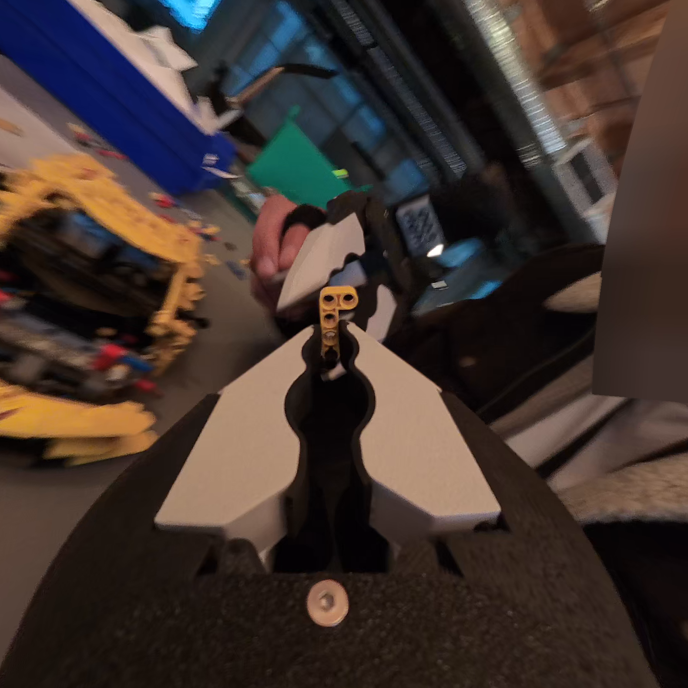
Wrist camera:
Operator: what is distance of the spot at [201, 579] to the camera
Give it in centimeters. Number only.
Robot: 5.0
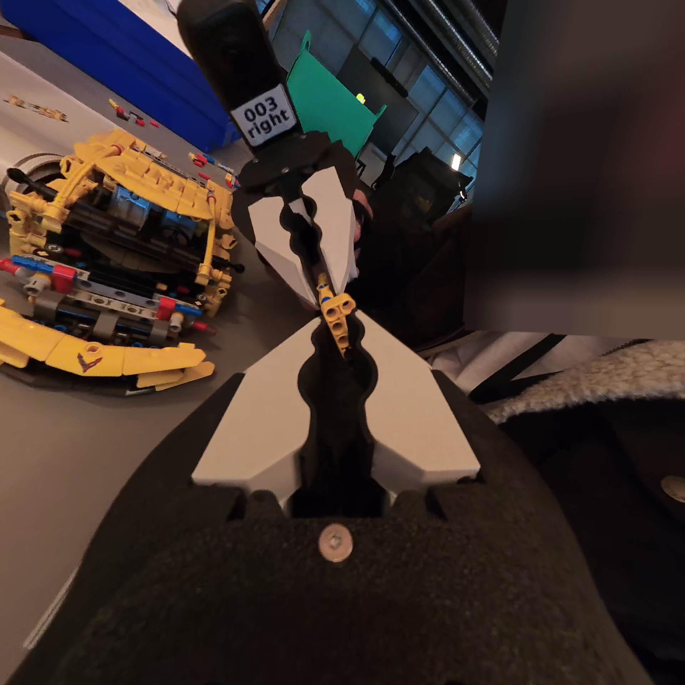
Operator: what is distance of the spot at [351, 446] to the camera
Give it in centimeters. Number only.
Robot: 20.5
